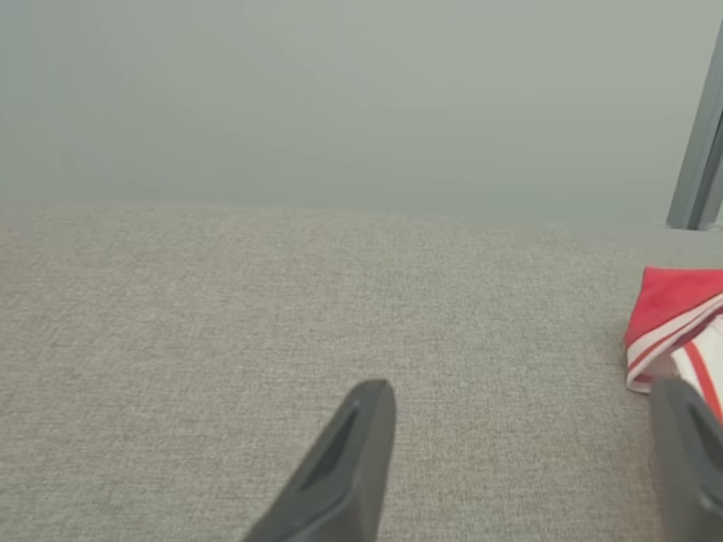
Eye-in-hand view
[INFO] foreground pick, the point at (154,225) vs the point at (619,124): the point at (154,225)
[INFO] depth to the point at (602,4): 584 millimetres
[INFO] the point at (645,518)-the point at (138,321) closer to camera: the point at (645,518)
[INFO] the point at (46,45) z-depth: 644 millimetres
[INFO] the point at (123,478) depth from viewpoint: 211 millimetres
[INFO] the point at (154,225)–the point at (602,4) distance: 440 millimetres
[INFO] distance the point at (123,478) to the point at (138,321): 89 millimetres
